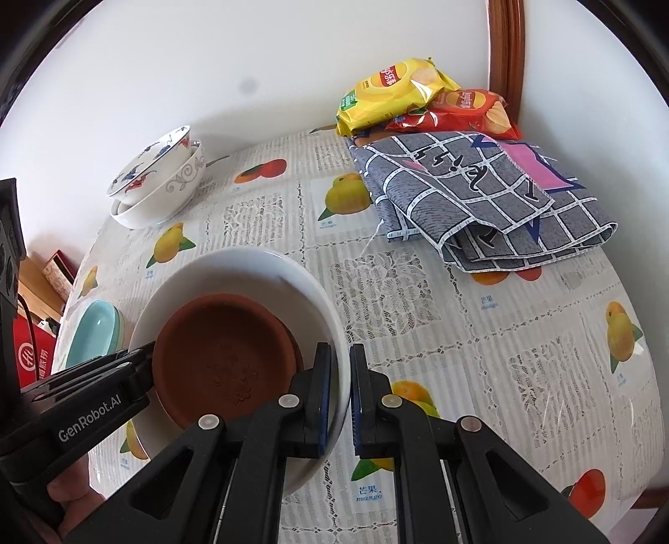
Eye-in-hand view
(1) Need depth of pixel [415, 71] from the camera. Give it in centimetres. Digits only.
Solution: 24.9
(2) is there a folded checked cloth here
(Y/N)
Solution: Y
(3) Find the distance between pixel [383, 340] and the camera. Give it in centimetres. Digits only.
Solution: 18.9
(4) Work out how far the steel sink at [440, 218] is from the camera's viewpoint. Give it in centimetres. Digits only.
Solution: Can't see any steel sink
